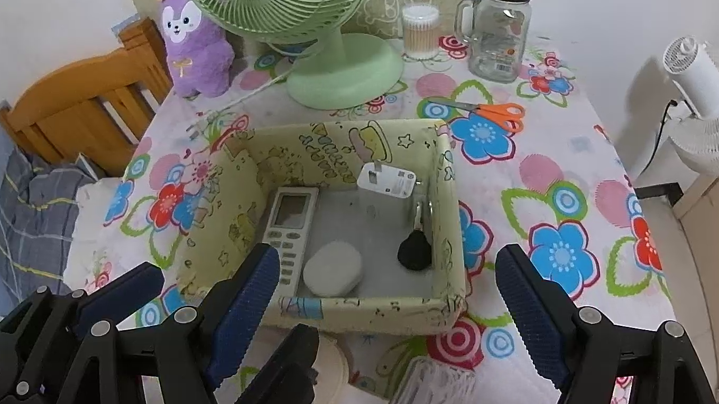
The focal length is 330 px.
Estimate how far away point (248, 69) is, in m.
0.520
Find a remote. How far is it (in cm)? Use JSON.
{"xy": [290, 219], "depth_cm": 29.7}
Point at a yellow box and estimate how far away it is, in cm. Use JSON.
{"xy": [444, 170], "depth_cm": 23.2}
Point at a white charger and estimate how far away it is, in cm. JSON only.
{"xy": [387, 181], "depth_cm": 27.2}
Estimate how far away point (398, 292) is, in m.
0.266
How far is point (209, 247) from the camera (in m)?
0.224
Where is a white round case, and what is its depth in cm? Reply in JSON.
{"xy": [333, 270], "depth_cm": 26.1}
